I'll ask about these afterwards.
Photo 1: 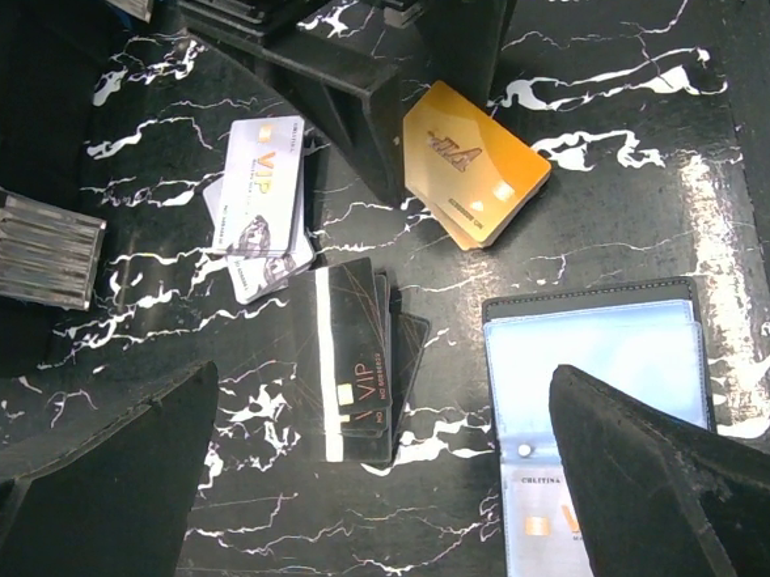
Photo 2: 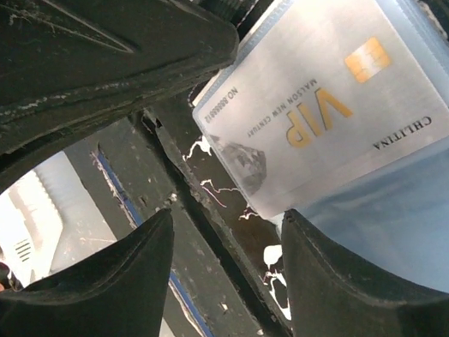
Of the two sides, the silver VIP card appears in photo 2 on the right.
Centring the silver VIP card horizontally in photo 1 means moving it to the right.
